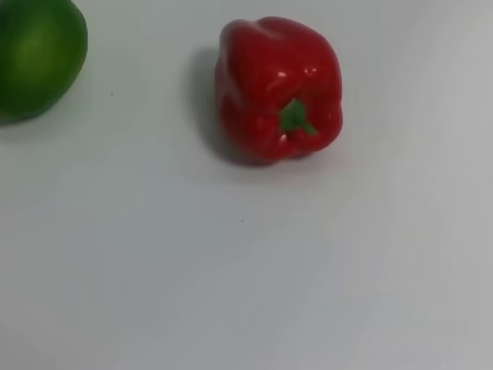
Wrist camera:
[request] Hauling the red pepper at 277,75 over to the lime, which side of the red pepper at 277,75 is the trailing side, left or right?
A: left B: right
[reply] B
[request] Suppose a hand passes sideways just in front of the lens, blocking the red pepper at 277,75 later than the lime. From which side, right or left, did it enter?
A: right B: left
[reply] B
